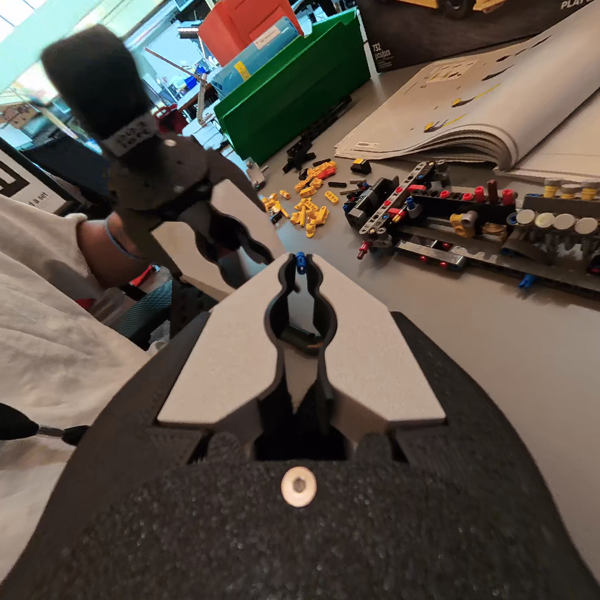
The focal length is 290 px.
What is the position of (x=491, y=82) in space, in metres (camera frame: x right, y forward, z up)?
(0.184, 0.267, 0.211)

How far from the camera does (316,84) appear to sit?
1.604ft

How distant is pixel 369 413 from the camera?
0.217ft

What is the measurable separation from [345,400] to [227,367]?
0.103 ft

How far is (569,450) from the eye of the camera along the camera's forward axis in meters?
0.123

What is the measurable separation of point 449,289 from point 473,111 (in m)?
0.163

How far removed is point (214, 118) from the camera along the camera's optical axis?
1.199 m

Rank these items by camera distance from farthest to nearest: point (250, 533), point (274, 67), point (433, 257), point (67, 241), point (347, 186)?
point (274, 67) > point (67, 241) > point (347, 186) > point (433, 257) > point (250, 533)

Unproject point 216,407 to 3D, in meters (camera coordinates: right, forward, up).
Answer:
(-0.019, 0.068, -0.024)

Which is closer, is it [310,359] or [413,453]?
[413,453]

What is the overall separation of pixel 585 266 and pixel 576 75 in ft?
0.535

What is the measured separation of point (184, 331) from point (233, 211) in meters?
0.148

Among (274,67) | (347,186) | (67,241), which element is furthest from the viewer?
(274,67)

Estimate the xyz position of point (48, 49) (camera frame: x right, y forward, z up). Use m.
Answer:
(-0.118, 0.132, 0.118)

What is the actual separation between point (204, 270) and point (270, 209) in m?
0.234

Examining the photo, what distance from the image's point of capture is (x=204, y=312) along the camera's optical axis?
9.7 cm

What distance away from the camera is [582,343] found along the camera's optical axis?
0.140 metres

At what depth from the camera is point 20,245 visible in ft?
1.139

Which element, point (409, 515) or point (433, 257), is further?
point (433, 257)

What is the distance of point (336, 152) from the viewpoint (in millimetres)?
405

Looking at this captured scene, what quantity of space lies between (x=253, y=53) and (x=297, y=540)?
1391mm

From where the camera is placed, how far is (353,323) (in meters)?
0.091
